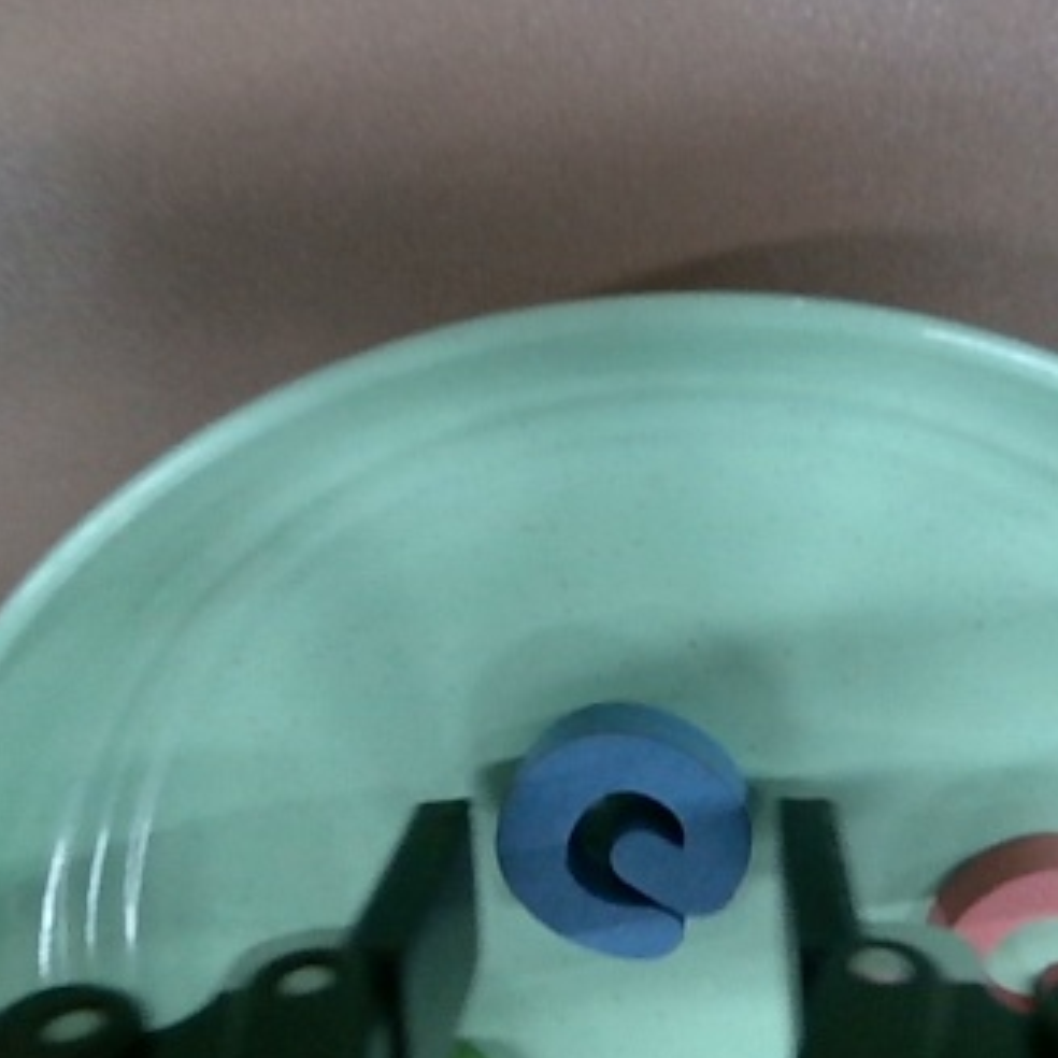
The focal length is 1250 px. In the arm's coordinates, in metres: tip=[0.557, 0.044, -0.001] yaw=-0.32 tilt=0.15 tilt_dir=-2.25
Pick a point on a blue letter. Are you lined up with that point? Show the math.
Blue letter: pixel (624, 837)
Going straight down, the gripper lands at: (622, 865)
Offset right in the image ≈ 0.001 m
Offset up in the image ≈ 0.012 m
Image right, in the arm's axes = (cos(yaw), sin(yaw)) = (cos(-0.32), sin(-0.32)) = (0.949, -0.315)
Image up, in the arm's axes = (-sin(yaw), cos(yaw)) = (0.315, 0.949)
Move = offset right * image right + offset up * image up = 0.001 * (0.949, -0.315) + 0.012 * (0.315, 0.949) = (0.005, 0.011) m
Target = tip + move = (0.557, 0.044) + (0.005, 0.011) = (0.562, 0.055) m
Length of the move = sqrt(0.005^2 + 0.011^2) = 0.012 m
Lined up (within 0.02 m)? 0.012 < 0.02, so yes
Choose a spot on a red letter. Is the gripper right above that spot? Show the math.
Red letter: pixel (1049, 904)
Going straight down, the gripper lands at: (622, 865)
Offset right in the image ≈ 0.054 m
Offset up in the image ≈ -0.001 m
Image right, in the arm's axes = (cos(yaw), sin(yaw)) = (cos(-0.32), sin(-0.32)) = (0.949, -0.315)
Image up, in the arm's axes = (-sin(yaw), cos(yaw)) = (0.315, 0.949)
Move = offset right * image right + offset up * image up = 0.054 * (0.949, -0.315) + (-0.001) * (0.315, 0.949) = (0.051, -0.018) m
Target = tip + move = (0.557, 0.044) + (0.051, -0.018) = (0.608, 0.026) m
Length of the move = sqrt(0.051^2 + (-0.018)^2) = 0.054 m
Lined up (within 0.02 m)? 0.054 >= 0.02, so no
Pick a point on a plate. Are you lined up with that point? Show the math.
Plate: pixel (730, 501)
Going straight down, the gripper lands at: (622, 865)
Offset right in the image ≈ 0.015 m
Offset up in the image ≈ 0.051 m
Image right, in the arm's axes = (cos(yaw), sin(yaw)) = (cos(-0.32), sin(-0.32)) = (0.949, -0.315)
Image up, in the arm's axes = (-sin(yaw), cos(yaw)) = (0.315, 0.949)
Move = offset right * image right + offset up * image up = 0.015 * (0.949, -0.315) + 0.051 * (0.315, 0.949) = (0.030, 0.044) m
Target = tip + move = (0.557, 0.044) + (0.030, 0.044) = (0.587, 0.088) m
Length of the move = sqrt(0.030^2 + 0.044^2) = 0.053 m
Lined up (within 0.02 m)? 0.053 >= 0.02, so no
